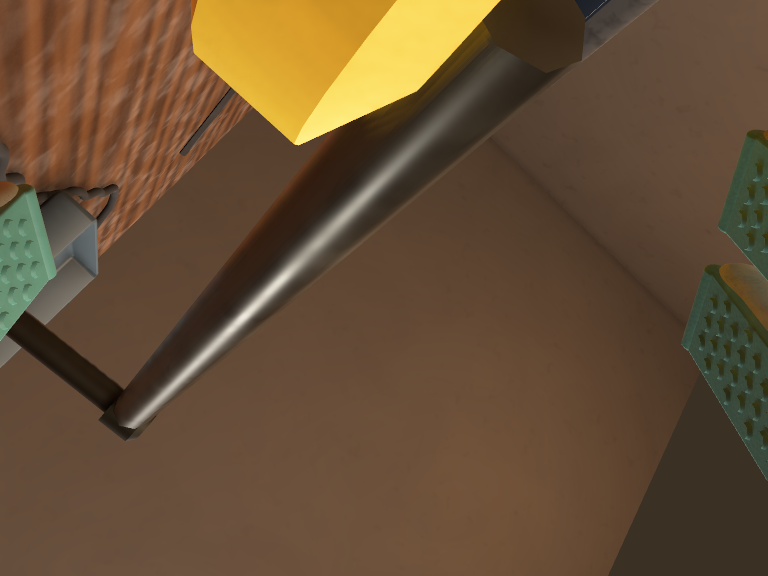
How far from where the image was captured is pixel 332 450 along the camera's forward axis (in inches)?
103.90

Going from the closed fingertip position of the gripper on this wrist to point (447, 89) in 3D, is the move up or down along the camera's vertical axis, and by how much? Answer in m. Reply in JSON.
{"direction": "up", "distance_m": 0.029}

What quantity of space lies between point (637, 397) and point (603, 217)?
2.758 feet

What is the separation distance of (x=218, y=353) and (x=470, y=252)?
2826 millimetres

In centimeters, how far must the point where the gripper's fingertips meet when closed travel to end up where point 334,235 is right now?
6.9

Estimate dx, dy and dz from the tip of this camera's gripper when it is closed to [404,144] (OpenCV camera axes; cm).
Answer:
(0.5, -2.2, 2.5)

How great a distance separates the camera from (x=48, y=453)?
226.2 centimetres

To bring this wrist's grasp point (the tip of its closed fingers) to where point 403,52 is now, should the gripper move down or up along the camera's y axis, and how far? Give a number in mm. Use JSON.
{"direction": "up", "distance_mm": 26}

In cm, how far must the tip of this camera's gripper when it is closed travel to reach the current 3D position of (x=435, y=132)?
3.2

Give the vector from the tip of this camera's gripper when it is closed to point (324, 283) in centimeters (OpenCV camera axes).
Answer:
(-23.1, -0.8, 265.6)

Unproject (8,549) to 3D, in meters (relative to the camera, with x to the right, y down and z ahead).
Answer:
(-1.133, 0.789, 2.158)

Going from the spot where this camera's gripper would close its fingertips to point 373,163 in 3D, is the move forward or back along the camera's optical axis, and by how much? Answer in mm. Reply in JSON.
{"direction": "forward", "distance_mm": 34}

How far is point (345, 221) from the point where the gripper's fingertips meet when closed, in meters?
0.06

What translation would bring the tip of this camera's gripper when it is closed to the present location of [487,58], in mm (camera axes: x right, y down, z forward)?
(19, -32, -3)

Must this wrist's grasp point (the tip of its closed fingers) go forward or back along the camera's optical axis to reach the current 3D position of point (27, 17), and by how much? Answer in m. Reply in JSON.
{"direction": "forward", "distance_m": 0.293}

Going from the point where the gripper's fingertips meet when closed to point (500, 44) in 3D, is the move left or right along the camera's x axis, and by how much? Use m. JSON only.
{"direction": "right", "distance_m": 0.021}

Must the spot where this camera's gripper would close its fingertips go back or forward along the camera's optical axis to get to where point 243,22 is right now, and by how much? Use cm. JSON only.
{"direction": "back", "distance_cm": 2.7}

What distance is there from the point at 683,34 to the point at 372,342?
5.092 feet

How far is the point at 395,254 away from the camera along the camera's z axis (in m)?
2.95

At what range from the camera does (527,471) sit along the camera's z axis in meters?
2.95
